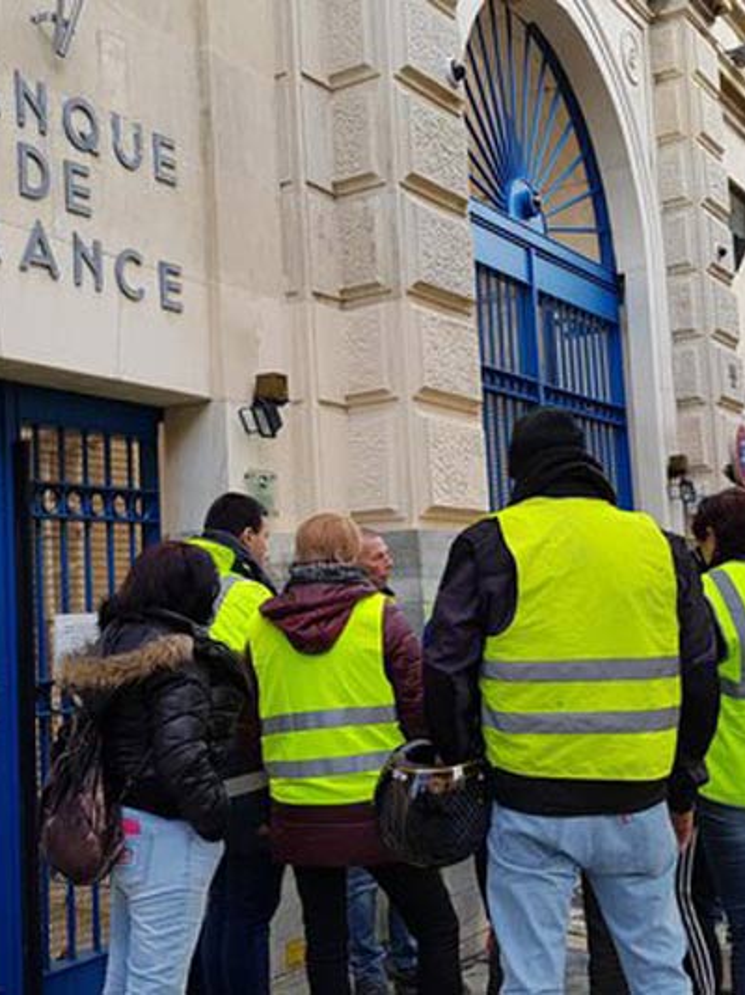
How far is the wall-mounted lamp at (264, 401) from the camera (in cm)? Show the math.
Edge pixels: (264, 371), (264, 438)
Real size ≈ 30.2 cm
Size in the image = 438 - 371 = 67 px
Focal length ≈ 1320 px
Distance = focal length × real size / size in the image = 1320 × 30.2 / 67 = 595.0 cm
